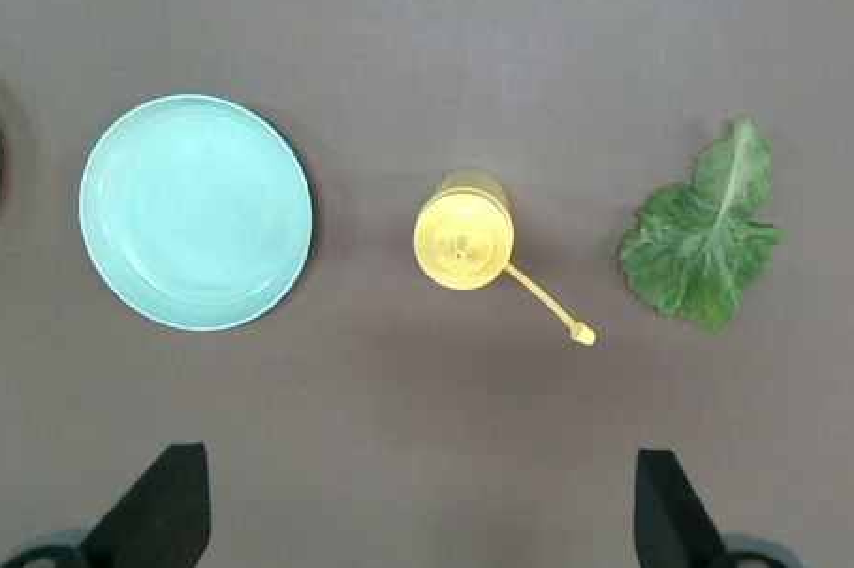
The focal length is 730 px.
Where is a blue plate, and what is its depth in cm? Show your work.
Position in the image: (194, 190)
Endpoints: (195, 94), (195, 330)
Size in the image = 330 − 94 = 236 px
True size ≈ 19.9 cm
Depth = focal length × true size / size in the image = 730 × 19.9 / 236 = 61.6 cm
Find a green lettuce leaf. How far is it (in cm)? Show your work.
Position in the image: (695, 251)
Endpoints: (656, 309), (764, 143)
Size in the image = √((764 − 656)² + (309 − 143)²) = 198 px
True size ≈ 16.2 cm
Depth = focal length × true size / size in the image = 730 × 16.2 / 198 = 59.7 cm
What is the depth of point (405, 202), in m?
0.62
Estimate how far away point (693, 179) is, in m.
0.60
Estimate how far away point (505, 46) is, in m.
0.60
